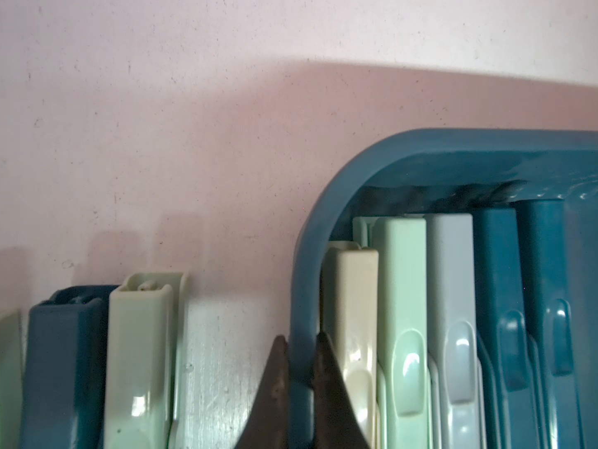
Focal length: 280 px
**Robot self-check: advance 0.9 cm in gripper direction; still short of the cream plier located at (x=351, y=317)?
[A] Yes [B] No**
A

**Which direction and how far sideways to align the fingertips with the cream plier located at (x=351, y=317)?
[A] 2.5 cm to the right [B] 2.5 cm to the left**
A

